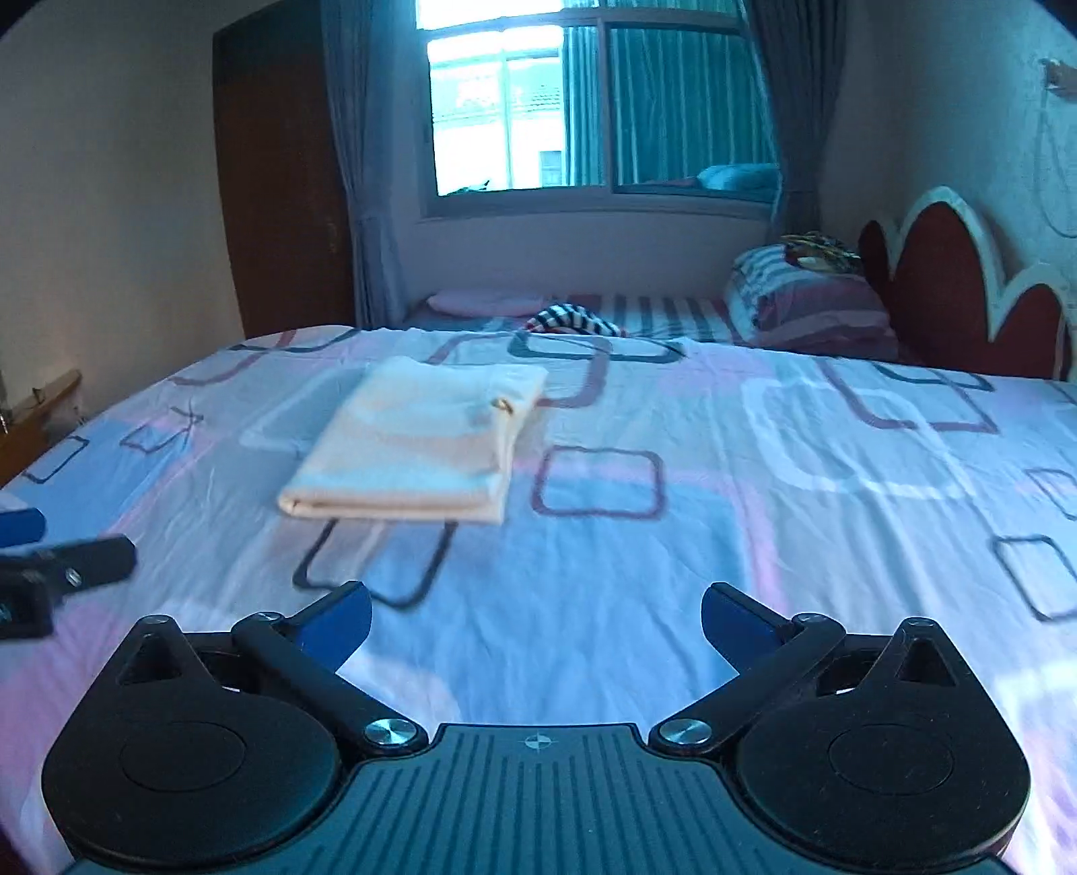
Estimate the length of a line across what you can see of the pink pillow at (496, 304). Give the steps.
Actual size: about 50.0 cm
Opposite edges: (427, 304), (548, 304)
Size in the image = 548 - 427 = 121 px
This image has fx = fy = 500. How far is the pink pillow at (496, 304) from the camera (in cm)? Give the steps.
Distance from the camera = focal length * actual size / size in the image = 500 * 50.0 / 121 = 206.6 cm
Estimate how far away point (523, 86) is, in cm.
184.0
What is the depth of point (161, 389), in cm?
63.5
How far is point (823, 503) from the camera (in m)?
0.357
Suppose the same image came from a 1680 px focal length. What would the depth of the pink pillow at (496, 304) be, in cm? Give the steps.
Distance from the camera = focal length * actual size / size in the image = 1680 * 50.0 / 121 = 694.2 cm
